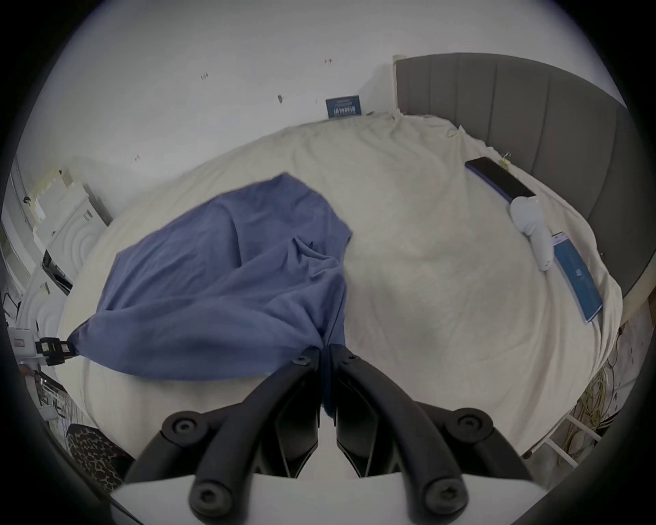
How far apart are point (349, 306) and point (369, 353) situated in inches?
2.00

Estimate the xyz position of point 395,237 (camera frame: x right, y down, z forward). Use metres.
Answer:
(0.084, -0.032, 0.232)

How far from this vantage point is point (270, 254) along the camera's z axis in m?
0.228

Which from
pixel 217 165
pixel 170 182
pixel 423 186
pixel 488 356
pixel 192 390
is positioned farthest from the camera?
pixel 170 182

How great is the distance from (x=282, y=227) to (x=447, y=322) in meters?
0.239

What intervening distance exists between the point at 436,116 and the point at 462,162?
36.3cm

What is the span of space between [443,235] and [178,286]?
390 mm

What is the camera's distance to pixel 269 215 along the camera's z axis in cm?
28.7

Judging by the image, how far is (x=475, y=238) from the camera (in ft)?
0.680

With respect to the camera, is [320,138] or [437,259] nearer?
[437,259]

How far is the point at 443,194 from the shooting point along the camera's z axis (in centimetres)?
26.3

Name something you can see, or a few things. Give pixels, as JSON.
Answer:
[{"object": "grey headboard", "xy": [531, 118]}, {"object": "dark phone", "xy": [498, 177]}, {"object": "blue booklet", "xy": [577, 280]}]

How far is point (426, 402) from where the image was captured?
0.122 metres

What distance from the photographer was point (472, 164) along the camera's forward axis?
299 millimetres

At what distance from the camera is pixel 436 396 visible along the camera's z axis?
0.123 meters

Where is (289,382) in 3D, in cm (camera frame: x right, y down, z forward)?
(-1.6, 4.8, 6.9)

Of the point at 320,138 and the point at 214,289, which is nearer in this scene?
the point at 214,289

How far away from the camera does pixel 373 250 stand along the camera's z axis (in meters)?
0.226
